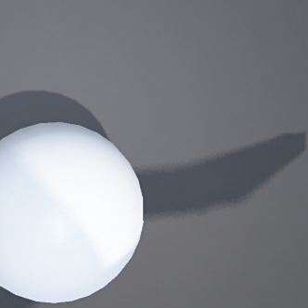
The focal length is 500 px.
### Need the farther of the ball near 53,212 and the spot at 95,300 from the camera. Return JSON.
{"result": "spot at 95,300"}

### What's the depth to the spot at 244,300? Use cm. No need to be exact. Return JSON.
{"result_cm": 15}

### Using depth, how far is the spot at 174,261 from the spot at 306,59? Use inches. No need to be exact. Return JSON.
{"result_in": 3}

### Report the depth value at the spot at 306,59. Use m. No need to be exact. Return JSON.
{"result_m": 0.14}

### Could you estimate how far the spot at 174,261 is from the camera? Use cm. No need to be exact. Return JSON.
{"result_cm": 14}

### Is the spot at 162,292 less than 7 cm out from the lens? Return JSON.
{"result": false}

